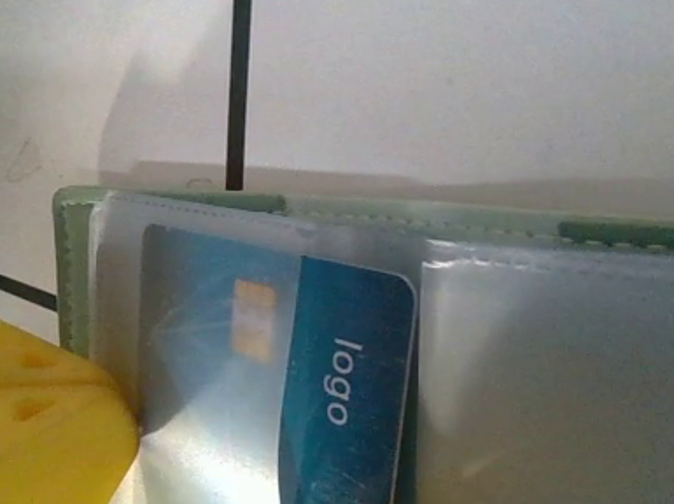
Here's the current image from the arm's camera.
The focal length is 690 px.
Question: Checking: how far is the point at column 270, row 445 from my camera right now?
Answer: Approx. 10.0 centimetres

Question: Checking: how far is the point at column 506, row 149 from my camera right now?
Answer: Approx. 8.5 centimetres

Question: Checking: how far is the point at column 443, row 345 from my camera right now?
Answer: Approx. 8.2 centimetres

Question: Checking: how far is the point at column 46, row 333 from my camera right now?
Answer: Approx. 15.4 centimetres

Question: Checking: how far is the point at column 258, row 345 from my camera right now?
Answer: Approx. 10.0 centimetres

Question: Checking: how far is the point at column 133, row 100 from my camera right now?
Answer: Approx. 12.6 centimetres

